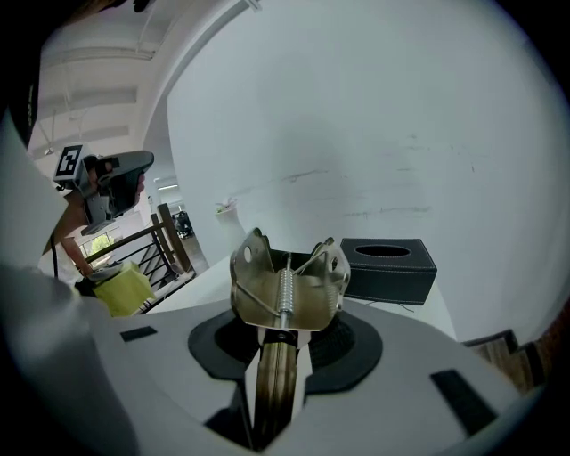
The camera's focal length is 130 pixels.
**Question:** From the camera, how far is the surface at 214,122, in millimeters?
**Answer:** 517

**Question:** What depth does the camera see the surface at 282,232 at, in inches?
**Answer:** 21.2

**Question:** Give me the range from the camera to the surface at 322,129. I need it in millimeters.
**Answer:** 343

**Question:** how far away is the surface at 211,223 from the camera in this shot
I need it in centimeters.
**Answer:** 80.5

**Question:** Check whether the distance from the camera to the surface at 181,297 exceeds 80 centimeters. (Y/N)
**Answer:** N

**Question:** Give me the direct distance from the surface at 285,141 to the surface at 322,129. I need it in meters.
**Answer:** 0.131

